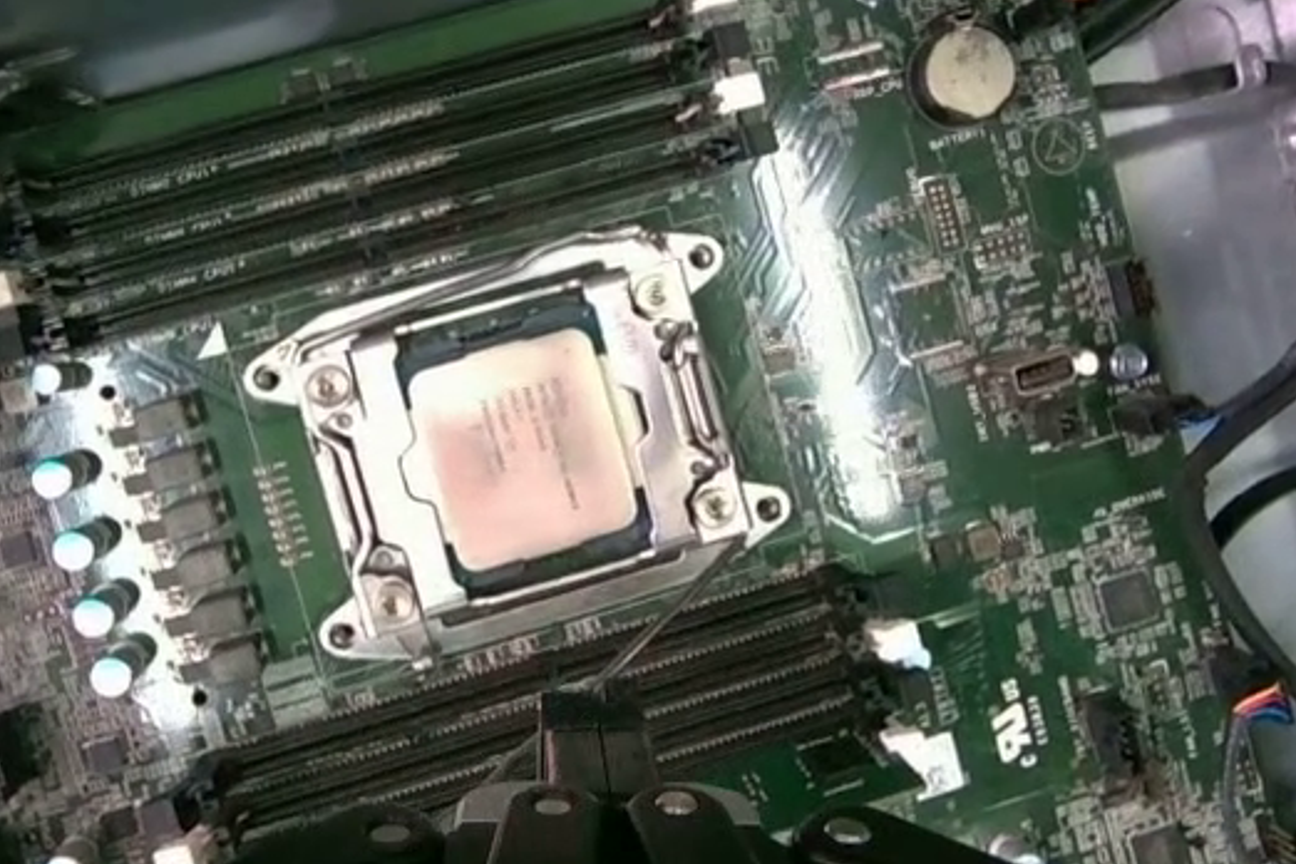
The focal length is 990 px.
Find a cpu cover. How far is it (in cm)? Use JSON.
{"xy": [676, 393], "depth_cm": 20.4}
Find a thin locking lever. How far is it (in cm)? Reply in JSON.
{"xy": [636, 651], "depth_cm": 20.4}
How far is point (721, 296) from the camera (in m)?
0.21
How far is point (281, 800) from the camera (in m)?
0.20
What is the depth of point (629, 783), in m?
0.12
